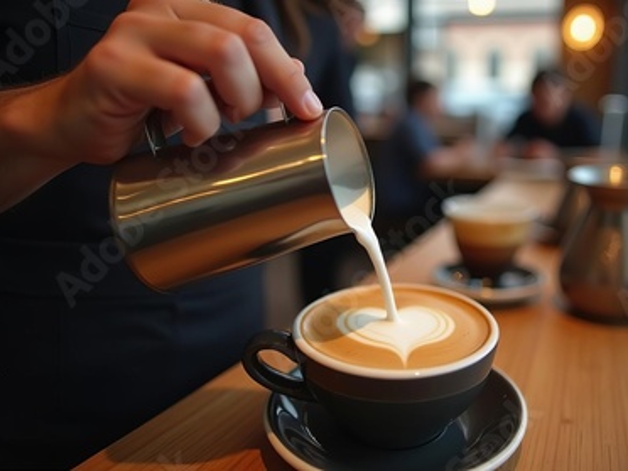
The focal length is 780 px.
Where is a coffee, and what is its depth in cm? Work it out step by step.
Pixel: (400, 338)
Endpoints: (299, 326), (490, 330)
Size in the image = sqrt((490 - 299)^2 + (330 - 326)^2) = 191 px
Physical size ≈ 9.7 cm
Distance from the camera = focal length * physical size / size in the image = 780 * 9.7 / 191 = 39.6 cm
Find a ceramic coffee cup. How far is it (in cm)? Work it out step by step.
Pixel: (385, 362)
Endpoints: (243, 365), (493, 355)
Size in the image = sqrt((493 - 243)^2 + (365 - 355)^2) = 250 px
Physical size ≈ 11.8 cm
Distance from the camera = focal length * physical size / size in the image = 780 * 11.8 / 250 = 36.8 cm
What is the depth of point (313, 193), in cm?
35.2
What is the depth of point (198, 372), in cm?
51.4
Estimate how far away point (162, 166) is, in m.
0.360
